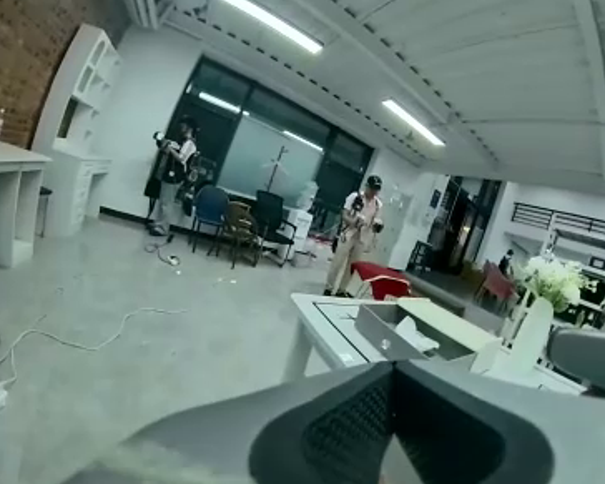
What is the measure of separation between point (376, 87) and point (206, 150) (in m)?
2.62

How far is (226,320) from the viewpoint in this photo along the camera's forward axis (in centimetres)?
186.4

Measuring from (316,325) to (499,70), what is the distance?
2.64 meters

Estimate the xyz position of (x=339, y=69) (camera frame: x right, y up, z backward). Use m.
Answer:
(0.363, 2.288, -2.919)

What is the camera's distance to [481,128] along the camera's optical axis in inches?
101.80

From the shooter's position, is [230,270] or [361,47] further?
[230,270]

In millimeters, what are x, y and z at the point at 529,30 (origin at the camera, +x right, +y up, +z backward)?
(1485, 1588, -963)

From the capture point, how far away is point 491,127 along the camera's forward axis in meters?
2.43

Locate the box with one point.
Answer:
(406, 333)

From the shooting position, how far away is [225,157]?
3868 millimetres

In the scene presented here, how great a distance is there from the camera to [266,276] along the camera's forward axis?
3.05m

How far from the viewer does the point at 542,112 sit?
5.254 feet

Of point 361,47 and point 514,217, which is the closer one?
point 361,47

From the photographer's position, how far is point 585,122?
1.27 meters

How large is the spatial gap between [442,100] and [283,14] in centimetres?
211.1

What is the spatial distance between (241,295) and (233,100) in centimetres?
297.4

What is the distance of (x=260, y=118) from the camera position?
3.87 meters

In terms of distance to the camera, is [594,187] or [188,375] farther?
[594,187]
